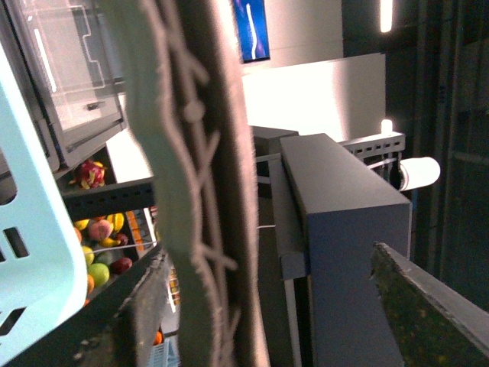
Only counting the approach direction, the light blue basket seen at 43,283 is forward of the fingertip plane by 8.0 cm.
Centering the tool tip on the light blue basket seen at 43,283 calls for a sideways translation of 15.7 cm to the left.
